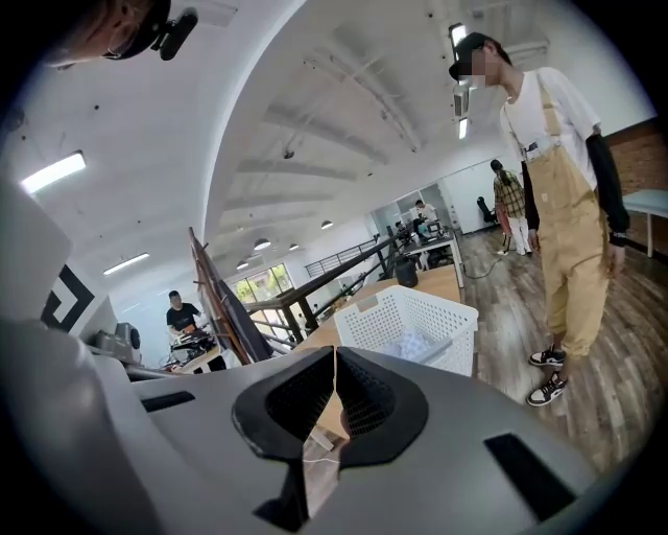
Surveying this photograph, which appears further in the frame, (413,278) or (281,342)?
(281,342)

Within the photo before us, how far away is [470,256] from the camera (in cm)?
274.7

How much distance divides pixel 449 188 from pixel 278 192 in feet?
18.229

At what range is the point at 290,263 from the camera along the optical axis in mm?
6330

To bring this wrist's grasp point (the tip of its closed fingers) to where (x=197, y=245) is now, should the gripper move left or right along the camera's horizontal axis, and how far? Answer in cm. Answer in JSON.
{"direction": "left", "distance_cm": 93.3}

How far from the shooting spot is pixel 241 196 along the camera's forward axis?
3645mm

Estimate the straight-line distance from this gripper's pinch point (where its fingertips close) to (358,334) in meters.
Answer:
0.470

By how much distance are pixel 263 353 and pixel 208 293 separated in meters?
0.593

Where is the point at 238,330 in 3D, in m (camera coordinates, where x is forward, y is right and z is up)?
(0.966, -0.678, -0.426)

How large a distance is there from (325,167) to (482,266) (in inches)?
185.15

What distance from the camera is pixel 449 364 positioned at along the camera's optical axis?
0.219m

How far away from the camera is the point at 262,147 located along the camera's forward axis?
8.225 ft

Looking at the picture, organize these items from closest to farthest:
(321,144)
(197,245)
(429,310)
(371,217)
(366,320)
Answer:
(429,310) < (366,320) < (197,245) < (321,144) < (371,217)

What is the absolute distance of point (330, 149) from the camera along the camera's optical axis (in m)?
3.539

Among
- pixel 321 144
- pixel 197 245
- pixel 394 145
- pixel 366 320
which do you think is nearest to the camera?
pixel 366 320

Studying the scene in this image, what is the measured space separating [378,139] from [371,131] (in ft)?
1.879

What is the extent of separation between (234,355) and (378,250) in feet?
6.184

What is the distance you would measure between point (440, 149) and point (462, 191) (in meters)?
1.572

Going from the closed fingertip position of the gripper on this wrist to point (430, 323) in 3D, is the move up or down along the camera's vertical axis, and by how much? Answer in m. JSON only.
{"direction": "down", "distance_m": 0.095}

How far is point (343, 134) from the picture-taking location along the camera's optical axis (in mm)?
3035

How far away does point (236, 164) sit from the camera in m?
1.010

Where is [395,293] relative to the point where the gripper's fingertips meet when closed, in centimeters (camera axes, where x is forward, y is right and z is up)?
(43.3, 21.9, -3.0)

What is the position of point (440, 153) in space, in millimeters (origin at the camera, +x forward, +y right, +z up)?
(3951, 3495, 3872)

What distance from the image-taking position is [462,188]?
397.2 cm

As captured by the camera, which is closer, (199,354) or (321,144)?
(199,354)

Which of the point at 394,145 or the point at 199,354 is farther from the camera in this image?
the point at 394,145

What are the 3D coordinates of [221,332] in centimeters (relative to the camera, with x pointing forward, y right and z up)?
(88.5, -76.2, -42.2)
